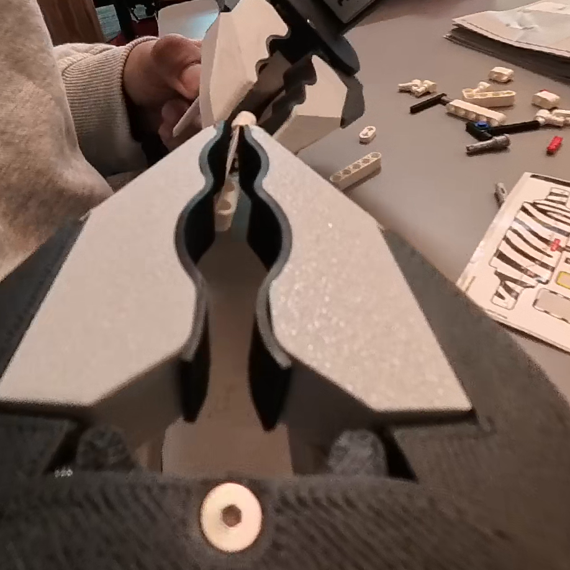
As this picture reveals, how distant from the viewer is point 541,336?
21.4 cm

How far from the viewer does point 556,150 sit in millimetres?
297

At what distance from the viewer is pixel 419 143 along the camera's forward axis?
318 millimetres

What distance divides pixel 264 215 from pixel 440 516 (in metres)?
0.059

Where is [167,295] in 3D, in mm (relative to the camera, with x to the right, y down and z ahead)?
(-19, 1, 81)

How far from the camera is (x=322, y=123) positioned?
18.3 cm

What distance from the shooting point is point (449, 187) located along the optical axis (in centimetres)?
28.4

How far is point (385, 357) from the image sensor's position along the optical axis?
7.6 centimetres

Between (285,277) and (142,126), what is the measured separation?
0.239 m

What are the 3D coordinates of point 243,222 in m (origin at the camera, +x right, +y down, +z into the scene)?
(-0.024, -0.039, 0.283)

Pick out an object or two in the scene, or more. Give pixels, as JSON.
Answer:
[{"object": "thin white beam", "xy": [228, 192]}]

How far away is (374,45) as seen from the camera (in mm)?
439

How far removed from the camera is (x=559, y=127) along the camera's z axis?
1.025ft
